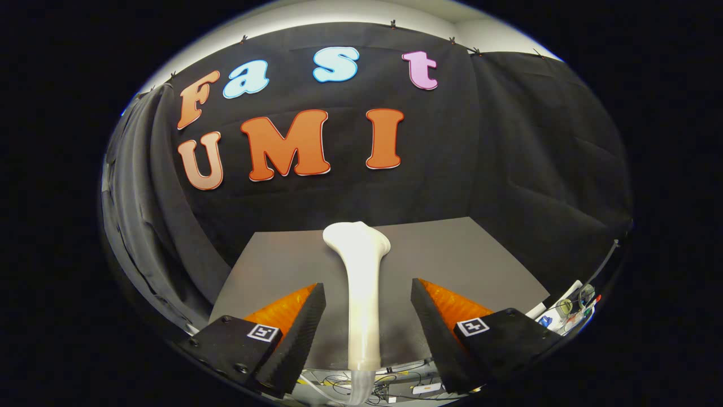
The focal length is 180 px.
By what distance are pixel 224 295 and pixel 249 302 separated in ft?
0.19

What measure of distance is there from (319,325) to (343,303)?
0.05 metres

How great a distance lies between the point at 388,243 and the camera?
0.34m

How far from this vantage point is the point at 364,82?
2.170 ft

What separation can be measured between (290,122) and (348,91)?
310 mm

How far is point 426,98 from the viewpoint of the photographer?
757mm

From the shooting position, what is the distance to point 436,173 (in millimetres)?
983

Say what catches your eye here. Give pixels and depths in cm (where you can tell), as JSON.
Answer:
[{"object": "translucent hose", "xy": [359, 387]}, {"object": "garment steamer", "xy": [361, 294], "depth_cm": 20.5}]

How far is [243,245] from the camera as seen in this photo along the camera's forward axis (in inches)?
35.01

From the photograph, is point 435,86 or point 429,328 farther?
point 435,86

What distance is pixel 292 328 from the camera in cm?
7.6

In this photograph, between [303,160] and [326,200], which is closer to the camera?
[303,160]

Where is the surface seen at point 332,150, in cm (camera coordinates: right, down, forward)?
(-15.1, -31.8, 80.1)

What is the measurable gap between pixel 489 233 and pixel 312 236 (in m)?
1.07

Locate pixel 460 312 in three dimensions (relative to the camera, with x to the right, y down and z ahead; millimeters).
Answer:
(57, 70, 85)

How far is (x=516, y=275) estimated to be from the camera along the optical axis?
22.9cm

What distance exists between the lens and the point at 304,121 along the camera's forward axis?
69.8 cm

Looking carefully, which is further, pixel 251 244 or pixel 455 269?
pixel 251 244
